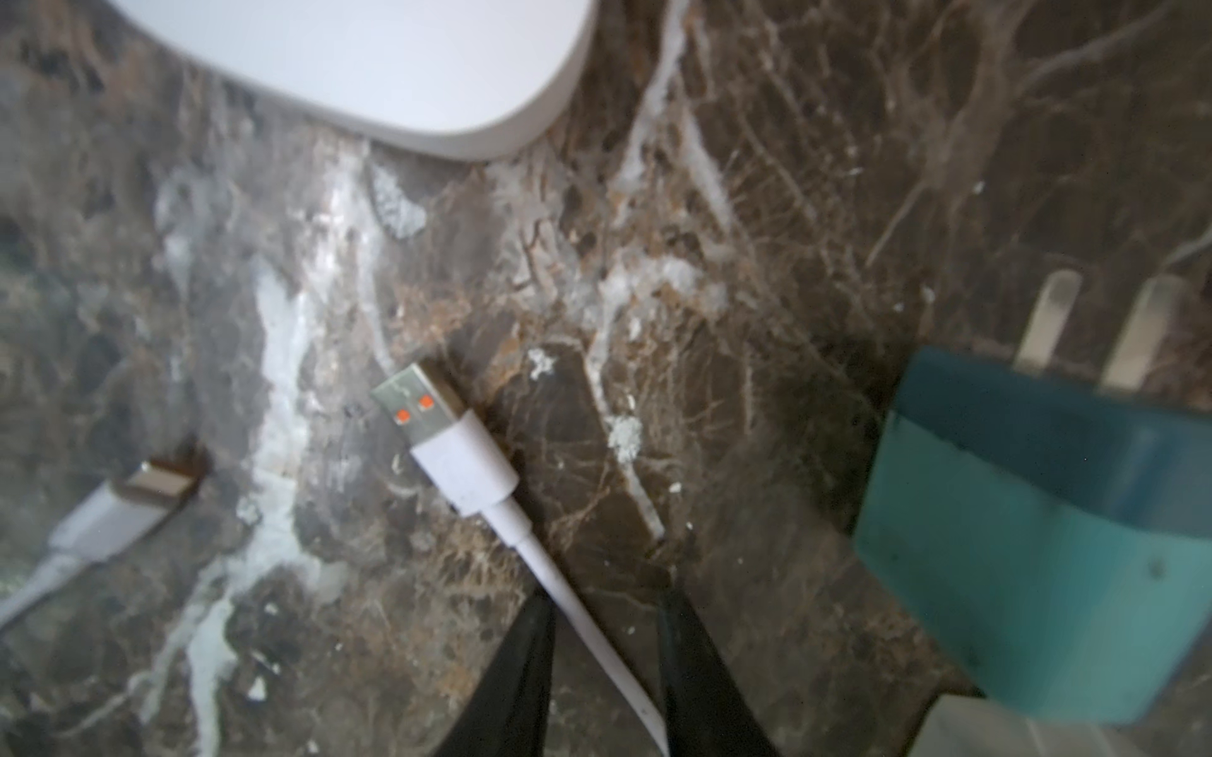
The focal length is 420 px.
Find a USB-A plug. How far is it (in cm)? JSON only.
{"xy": [425, 410], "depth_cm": 7.8}
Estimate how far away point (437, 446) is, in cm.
7.9
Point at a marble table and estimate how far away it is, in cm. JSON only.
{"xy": [754, 195], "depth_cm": 7.9}
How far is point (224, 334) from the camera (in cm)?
7.7
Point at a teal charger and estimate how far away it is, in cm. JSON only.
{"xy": [1030, 556], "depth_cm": 6.1}
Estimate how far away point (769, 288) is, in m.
0.084
